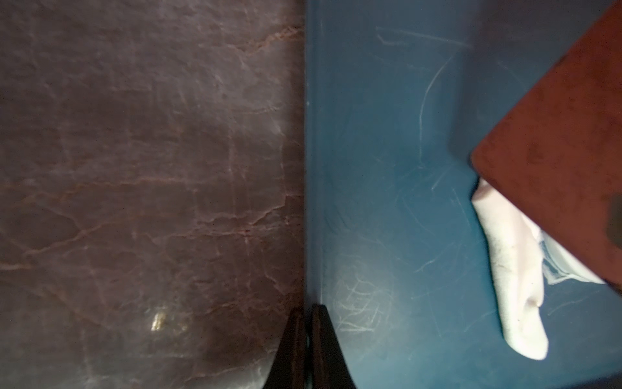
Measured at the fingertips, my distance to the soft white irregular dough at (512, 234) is 10.5 centimetres.
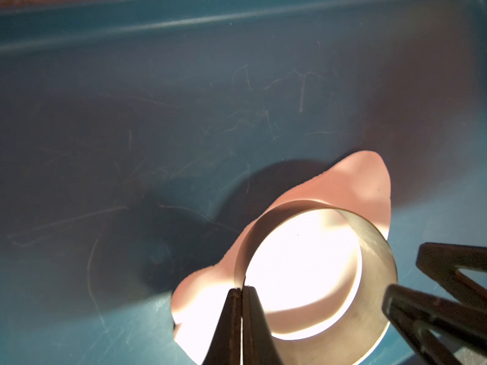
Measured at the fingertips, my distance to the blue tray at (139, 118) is 9.5 centimetres.
